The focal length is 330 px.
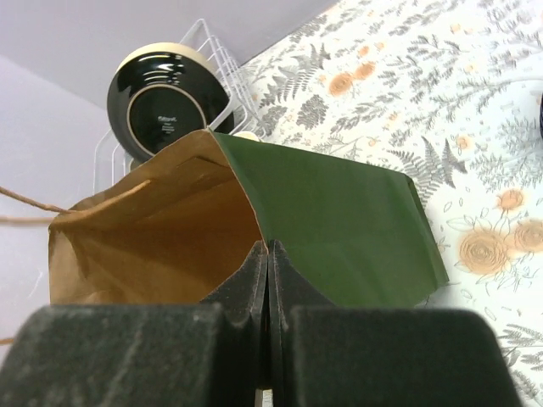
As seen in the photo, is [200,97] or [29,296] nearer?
[200,97]

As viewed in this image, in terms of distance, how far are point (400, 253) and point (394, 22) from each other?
38.3 cm

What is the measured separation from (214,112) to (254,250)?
1.554ft

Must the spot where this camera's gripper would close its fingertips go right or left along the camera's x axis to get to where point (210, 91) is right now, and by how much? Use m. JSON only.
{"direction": "left", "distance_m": 0.099}

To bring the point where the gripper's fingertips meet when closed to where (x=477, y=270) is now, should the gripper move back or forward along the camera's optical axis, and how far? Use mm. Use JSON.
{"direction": "forward", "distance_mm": 167}

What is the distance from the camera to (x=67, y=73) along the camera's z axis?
0.779 m

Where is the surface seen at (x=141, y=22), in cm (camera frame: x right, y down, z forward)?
(-26.0, -36.8, 65.7)

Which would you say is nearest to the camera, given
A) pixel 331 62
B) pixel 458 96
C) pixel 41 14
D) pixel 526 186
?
pixel 526 186

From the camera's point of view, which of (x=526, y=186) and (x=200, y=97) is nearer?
(x=526, y=186)

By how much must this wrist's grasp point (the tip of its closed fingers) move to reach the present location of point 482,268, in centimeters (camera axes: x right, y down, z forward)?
(20.2, 3.9, 16.5)

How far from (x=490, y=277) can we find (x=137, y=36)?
2.442ft

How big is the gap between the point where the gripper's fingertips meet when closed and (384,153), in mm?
320

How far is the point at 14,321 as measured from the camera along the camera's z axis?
638mm

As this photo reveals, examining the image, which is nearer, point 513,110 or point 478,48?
point 513,110

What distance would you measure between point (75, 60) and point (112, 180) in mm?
286

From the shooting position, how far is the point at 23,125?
0.729m

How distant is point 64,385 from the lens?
0.029m

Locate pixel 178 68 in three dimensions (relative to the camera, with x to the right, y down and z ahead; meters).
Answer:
(-0.149, -0.223, 0.531)

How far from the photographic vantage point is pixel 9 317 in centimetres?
63.5

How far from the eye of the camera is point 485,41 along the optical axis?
38.1 cm

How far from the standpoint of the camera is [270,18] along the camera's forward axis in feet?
2.089

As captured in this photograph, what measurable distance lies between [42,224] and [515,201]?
0.832m

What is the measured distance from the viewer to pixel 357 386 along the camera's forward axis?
3.0 centimetres

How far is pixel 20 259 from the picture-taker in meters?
0.668

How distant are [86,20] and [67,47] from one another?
9.5 cm

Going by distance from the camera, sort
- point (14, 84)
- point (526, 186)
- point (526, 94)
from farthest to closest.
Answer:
point (14, 84) > point (526, 94) > point (526, 186)

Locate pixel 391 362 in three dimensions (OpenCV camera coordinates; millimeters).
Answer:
(11, 14, 31)
